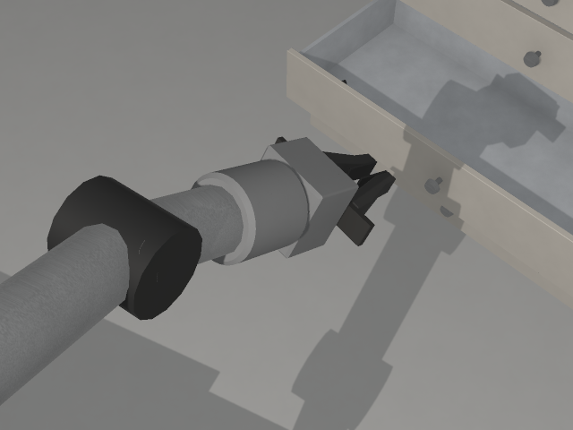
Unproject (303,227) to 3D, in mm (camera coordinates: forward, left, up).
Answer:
(563, -10, -8)

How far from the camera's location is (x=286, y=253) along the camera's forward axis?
1.913 feet

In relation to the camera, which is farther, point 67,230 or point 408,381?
point 408,381

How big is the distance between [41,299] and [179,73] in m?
1.834

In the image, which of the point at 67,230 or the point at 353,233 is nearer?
the point at 67,230

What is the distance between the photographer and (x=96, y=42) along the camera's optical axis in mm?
2256

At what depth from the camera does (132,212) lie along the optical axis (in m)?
0.467

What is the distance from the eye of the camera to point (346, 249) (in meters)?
1.879

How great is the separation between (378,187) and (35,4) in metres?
1.922

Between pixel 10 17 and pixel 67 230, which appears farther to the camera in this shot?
pixel 10 17

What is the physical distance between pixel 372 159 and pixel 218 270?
1208mm

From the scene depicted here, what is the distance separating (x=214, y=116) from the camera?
2105 millimetres

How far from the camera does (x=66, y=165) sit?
2.012 m

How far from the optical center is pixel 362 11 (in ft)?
5.813

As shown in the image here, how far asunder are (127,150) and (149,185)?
118 mm

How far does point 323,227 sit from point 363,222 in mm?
26

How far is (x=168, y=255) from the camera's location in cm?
46.7

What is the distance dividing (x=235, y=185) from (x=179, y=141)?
1.554 meters

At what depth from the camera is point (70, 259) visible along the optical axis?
0.431 m

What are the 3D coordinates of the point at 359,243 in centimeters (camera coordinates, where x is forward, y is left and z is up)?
(59.7, -4.8, -1.8)

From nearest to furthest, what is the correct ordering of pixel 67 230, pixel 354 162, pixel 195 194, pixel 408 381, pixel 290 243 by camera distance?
pixel 67 230
pixel 195 194
pixel 290 243
pixel 354 162
pixel 408 381

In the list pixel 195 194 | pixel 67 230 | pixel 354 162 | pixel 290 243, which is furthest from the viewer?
pixel 354 162

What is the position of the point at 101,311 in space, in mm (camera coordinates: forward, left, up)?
(437, 89, -46)
